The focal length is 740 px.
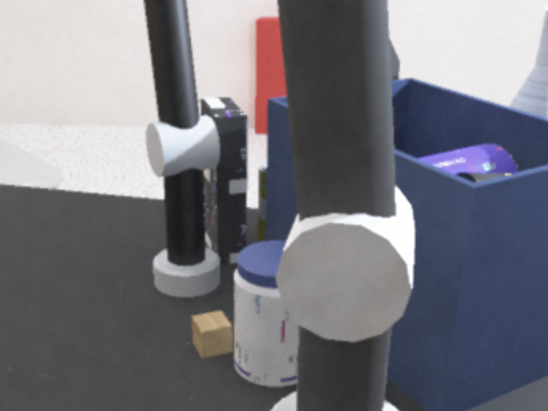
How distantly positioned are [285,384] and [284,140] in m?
0.255

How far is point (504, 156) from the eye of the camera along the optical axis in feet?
2.443

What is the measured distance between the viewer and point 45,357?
0.727 m

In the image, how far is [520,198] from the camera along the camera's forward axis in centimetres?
59.9

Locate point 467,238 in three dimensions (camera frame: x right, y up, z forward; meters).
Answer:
(0.150, -0.026, 0.582)

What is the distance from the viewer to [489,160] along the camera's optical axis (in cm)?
73.5

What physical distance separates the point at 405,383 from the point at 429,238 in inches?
5.97

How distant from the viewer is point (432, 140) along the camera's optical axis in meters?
0.876

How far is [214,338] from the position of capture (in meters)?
0.728

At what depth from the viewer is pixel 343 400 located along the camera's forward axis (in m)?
0.538

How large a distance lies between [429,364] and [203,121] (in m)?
0.345

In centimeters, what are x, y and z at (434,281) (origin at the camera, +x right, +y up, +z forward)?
(13.3, -6.4, 62.4)

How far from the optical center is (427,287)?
63.3 cm
